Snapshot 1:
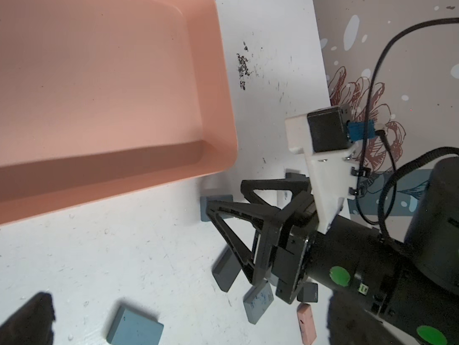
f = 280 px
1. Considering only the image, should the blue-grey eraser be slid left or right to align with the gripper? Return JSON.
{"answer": "right"}
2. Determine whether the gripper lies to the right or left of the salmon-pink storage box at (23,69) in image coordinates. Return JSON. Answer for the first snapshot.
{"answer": "right"}
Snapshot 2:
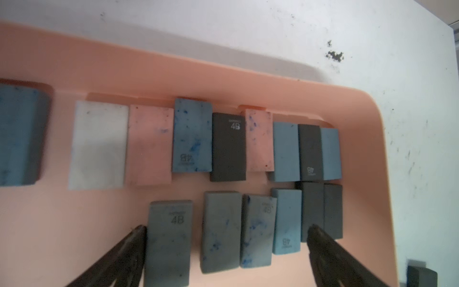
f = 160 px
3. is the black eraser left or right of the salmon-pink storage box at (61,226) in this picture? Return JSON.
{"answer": "right"}
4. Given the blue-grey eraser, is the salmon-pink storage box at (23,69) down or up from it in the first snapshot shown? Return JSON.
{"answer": "up"}
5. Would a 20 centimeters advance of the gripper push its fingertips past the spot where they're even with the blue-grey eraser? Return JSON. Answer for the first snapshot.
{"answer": true}
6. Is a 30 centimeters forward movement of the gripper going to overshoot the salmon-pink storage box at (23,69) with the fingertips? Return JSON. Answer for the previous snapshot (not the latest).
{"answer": true}
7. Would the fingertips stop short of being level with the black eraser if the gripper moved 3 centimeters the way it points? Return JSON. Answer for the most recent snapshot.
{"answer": true}
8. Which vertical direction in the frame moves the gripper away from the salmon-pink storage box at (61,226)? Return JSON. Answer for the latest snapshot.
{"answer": "down"}
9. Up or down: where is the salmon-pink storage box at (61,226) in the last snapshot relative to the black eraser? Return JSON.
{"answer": "down"}
